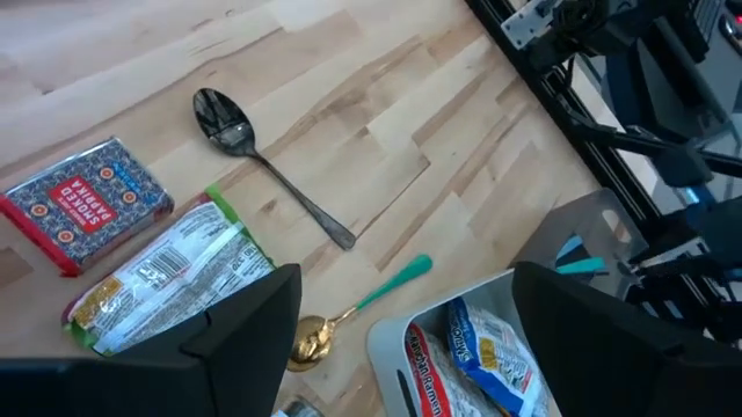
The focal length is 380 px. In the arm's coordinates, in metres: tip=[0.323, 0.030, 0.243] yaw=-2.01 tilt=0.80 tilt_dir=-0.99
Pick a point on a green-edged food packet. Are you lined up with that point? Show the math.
Green-edged food packet: pixel (204, 260)
Going straight down, the gripper lands at: (246, 312)
Offset right in the picture ≈ -0.042 m
Offset up in the picture ≈ 0.037 m
Picture right, in the arm's axes = (cos(yaw), sin(yaw)) = (cos(-2.01), sin(-2.01)) = (-0.425, -0.905)
Picture up, in the arm's axes = (-sin(yaw), cos(yaw)) = (0.905, -0.425)
Move = offset right · picture right + offset up · picture up = -0.042 · (-0.425, -0.905) + 0.037 · (0.905, -0.425) = (0.051, 0.022) m
Target = tip + move = (0.323, 0.030) + (0.051, 0.022) = (0.374, 0.052) m
Distance to move = √(0.051² + 0.022²) = 0.056 m
Lined up (within 0.02 m)? 0.056 ≥ 0.02, so no
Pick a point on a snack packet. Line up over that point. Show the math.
Snack packet: pixel (493, 358)
Going straight down, the gripper lands at: (246, 312)
Offset right in the picture ≈ 0.195 m
Offset up in the picture ≈ -0.039 m
Picture right, in the arm's axes = (cos(yaw), sin(yaw)) = (cos(-2.01), sin(-2.01)) = (-0.425, -0.905)
Picture up, in the arm's axes = (-sin(yaw), cos(yaw)) = (0.905, -0.425)
Move = offset right · picture right + offset up · picture up = 0.195 · (-0.425, -0.905) + (-0.039) · (0.905, -0.425) = (-0.118, -0.160) m
Target = tip + move = (0.323, 0.030) + (-0.118, -0.160) = (0.205, -0.130) m
Distance to move = √((-0.118)² + (-0.160)²) = 0.199 m
Lined up to begin with (within 0.02 m)? 0.199 ≥ 0.02, so no
